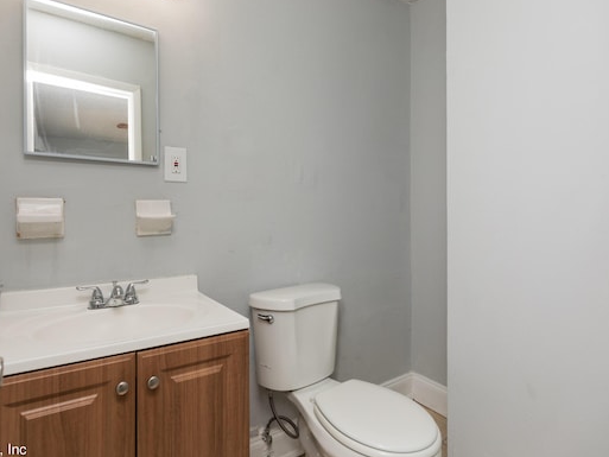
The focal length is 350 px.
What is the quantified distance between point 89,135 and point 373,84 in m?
1.51

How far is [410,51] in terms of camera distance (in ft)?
7.28

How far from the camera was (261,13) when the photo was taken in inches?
61.8

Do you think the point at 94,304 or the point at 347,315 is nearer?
the point at 94,304

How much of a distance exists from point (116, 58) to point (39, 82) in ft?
0.88

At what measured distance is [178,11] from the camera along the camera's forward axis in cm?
134

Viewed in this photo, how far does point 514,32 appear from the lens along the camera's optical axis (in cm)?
128

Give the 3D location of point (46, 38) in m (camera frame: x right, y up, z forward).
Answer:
(-0.86, 0.63, 1.09)

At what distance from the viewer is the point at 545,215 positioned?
4.07 feet

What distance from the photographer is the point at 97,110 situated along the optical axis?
120 cm

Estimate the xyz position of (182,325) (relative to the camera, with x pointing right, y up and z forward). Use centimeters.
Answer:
(-34, -27, 97)

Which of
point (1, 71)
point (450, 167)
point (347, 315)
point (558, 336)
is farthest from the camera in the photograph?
point (347, 315)

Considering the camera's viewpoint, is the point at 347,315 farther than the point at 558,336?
Yes

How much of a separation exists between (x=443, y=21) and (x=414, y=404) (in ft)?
6.47

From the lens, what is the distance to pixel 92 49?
46.2 inches

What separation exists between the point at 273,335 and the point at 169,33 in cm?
127

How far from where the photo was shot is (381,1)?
6.75ft

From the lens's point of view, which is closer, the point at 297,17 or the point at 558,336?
the point at 558,336

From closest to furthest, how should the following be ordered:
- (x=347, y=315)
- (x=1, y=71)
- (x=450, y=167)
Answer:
1. (x=1, y=71)
2. (x=450, y=167)
3. (x=347, y=315)

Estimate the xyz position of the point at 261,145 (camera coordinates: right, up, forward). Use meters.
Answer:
(-0.20, 0.38, 1.59)

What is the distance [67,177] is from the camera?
1.14m

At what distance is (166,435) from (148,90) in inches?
44.9

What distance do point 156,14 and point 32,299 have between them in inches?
43.7
